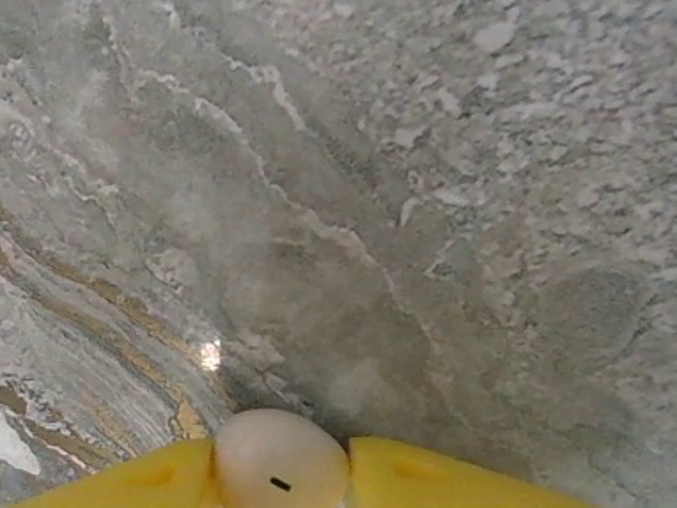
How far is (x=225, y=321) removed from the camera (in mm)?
91

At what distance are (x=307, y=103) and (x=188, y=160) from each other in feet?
0.055

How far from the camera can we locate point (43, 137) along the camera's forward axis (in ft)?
0.281

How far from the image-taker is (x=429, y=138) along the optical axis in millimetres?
75

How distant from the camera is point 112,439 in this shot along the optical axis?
10.6 centimetres

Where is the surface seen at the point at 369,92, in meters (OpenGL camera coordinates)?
(0.003, 0.017, -0.074)

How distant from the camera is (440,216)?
78 mm

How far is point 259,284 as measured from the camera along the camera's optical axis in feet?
0.288

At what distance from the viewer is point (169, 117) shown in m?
0.081

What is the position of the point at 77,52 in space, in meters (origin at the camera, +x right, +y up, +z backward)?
(-0.031, 0.024, -0.080)

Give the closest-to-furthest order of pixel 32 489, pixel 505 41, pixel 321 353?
1. pixel 505 41
2. pixel 321 353
3. pixel 32 489

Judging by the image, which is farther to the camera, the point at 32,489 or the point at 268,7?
the point at 32,489

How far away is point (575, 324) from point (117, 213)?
57mm

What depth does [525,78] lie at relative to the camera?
0.070 meters

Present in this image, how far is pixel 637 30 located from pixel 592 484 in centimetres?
5.4

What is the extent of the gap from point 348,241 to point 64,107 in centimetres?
3.9

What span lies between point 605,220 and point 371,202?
0.081ft

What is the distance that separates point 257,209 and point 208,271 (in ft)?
0.039

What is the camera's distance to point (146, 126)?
8.2cm

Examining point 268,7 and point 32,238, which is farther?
point 32,238

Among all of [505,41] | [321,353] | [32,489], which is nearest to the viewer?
[505,41]

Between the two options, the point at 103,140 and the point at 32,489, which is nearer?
the point at 103,140

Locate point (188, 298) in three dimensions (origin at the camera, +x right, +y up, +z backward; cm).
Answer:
(-2.0, -0.6, -9.1)
